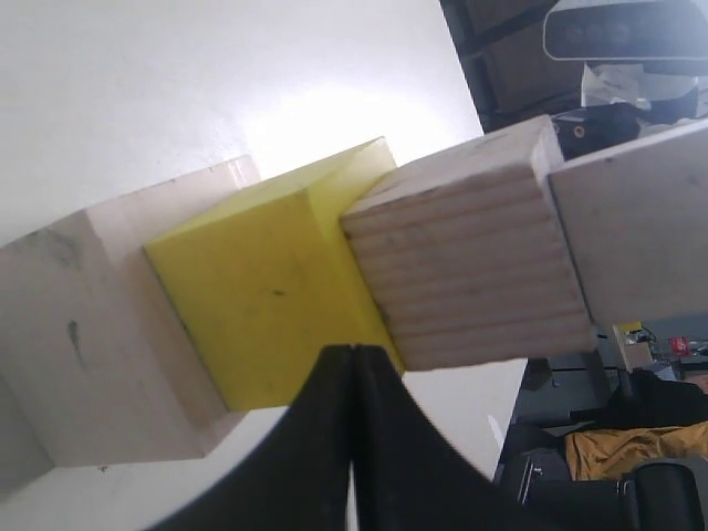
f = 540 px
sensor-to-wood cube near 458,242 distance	13 cm.
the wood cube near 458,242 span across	5 cm.
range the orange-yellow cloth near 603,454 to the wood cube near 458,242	144 cm.
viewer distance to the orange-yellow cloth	134 cm.
